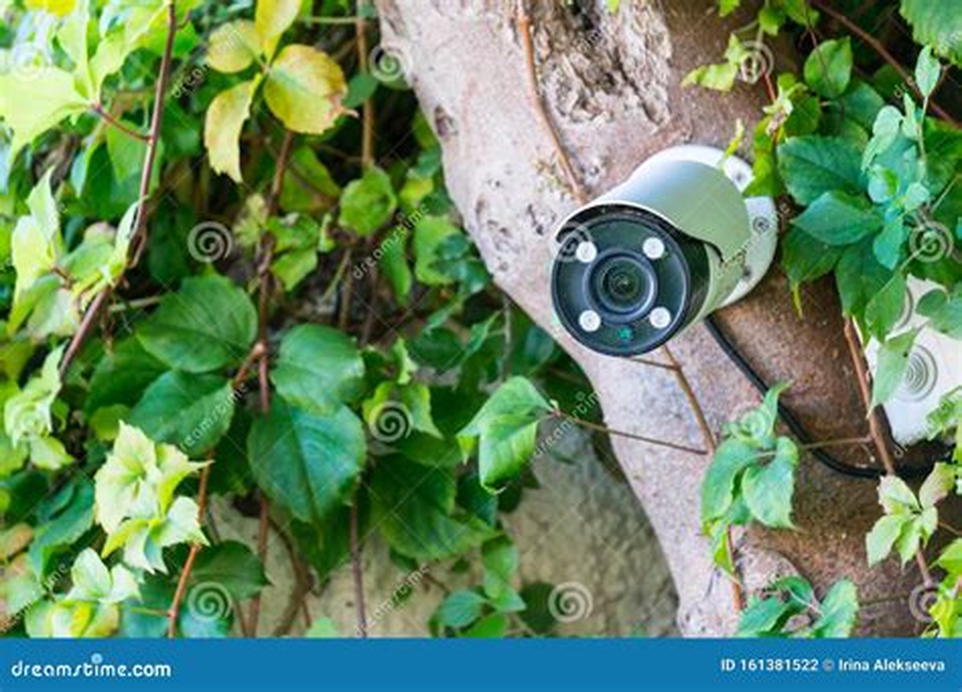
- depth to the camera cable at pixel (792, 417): 1131 millimetres
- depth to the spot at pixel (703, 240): 1054 millimetres
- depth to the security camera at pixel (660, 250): 1041 millimetres
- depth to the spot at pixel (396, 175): 1415 millimetres
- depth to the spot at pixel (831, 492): 1133 millimetres
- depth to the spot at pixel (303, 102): 1283 millimetres
